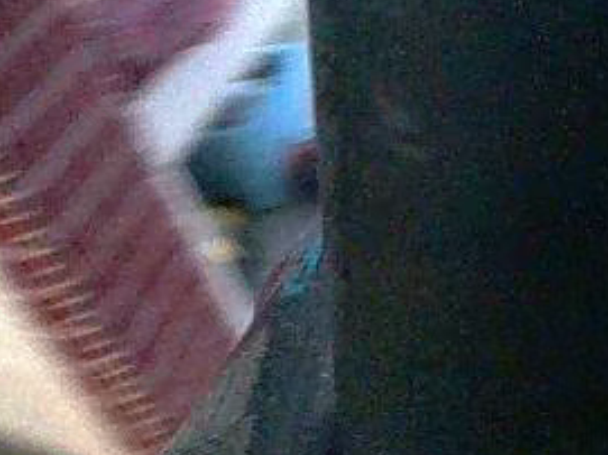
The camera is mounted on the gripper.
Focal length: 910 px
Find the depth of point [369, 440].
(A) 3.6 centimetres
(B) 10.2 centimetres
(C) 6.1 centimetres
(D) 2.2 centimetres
C
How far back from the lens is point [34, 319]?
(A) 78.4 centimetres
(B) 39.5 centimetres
A
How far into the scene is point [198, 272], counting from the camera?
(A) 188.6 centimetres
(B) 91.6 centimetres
B
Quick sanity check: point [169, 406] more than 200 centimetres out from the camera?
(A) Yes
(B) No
B
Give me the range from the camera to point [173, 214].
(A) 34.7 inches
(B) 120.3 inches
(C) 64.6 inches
A
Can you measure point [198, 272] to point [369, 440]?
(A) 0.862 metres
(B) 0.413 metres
A
